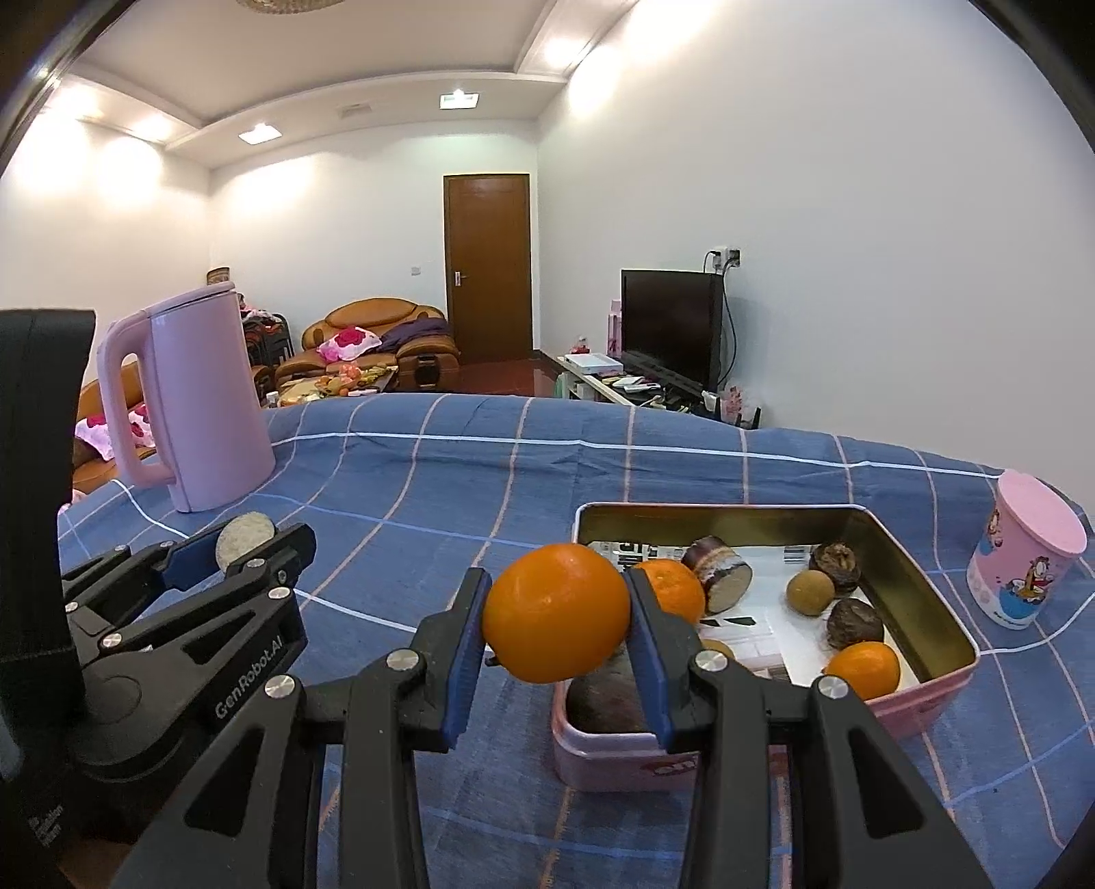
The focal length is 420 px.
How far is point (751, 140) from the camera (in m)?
1.06
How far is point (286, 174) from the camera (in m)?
2.80
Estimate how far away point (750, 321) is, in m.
1.37
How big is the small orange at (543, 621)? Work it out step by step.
Real size ≈ 3.7 cm
Endpoints: (494, 652), (620, 574)
Apparent size = √((620 - 494)² + (652 - 574)²) = 148 px
